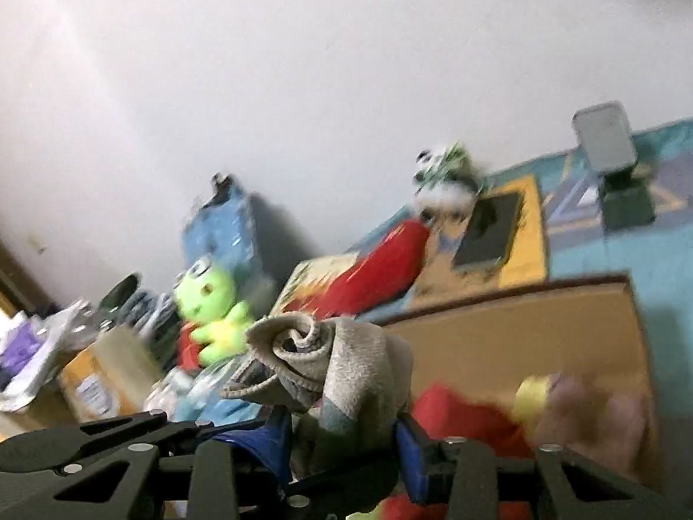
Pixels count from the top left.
Where would the green frog plush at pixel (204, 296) land, top or bottom, once the image is given a quarter-turn clockwise?
Answer:
Top
To put the cardboard box at pixel (480, 346) dead centre, is aiming the camera a bit more to the left the correct fix?
Answer:
No
